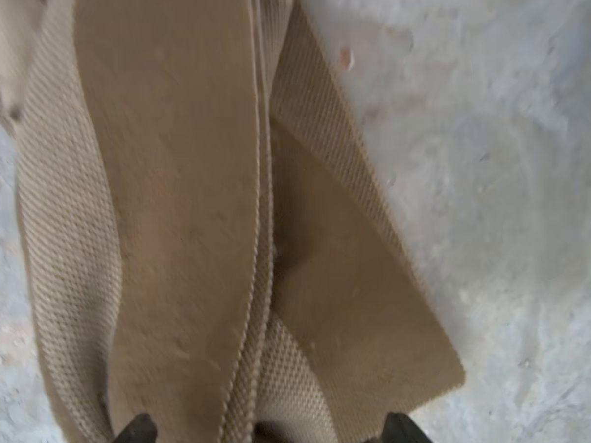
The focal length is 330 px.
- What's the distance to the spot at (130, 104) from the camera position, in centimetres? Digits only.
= 12.7
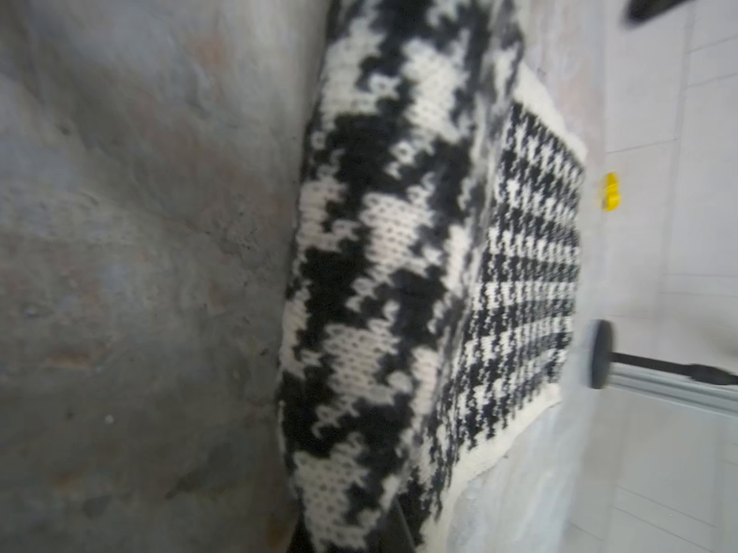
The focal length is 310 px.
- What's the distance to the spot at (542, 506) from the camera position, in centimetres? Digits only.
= 40.4
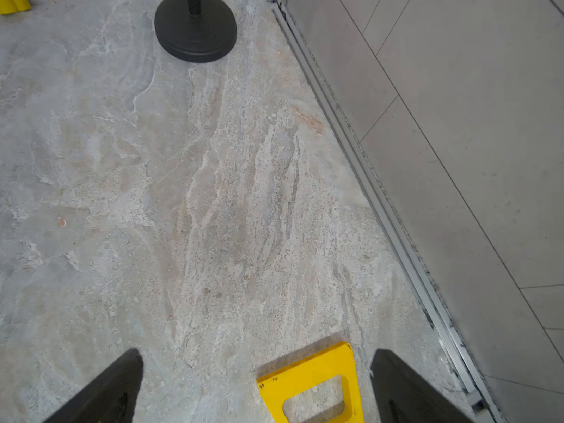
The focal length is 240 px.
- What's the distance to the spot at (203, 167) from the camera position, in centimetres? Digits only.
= 28.4
